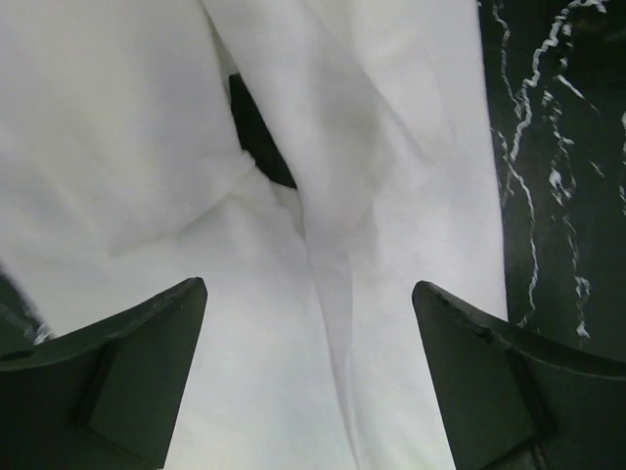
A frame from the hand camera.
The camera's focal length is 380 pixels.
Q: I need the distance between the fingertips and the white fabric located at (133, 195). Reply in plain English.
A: It's 93 millimeters.
